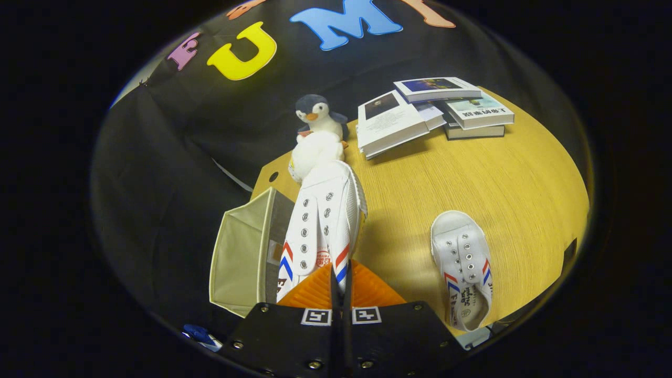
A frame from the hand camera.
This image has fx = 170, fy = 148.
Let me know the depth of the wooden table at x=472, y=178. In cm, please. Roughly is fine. 27 centimetres
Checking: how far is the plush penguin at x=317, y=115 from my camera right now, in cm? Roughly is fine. 46 centimetres
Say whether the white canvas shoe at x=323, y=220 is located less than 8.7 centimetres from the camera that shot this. no
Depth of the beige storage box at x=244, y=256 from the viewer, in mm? 351 millimetres
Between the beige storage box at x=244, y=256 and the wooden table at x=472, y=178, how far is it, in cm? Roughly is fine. 55 centimetres
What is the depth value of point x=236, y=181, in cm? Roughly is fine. 104 centimetres
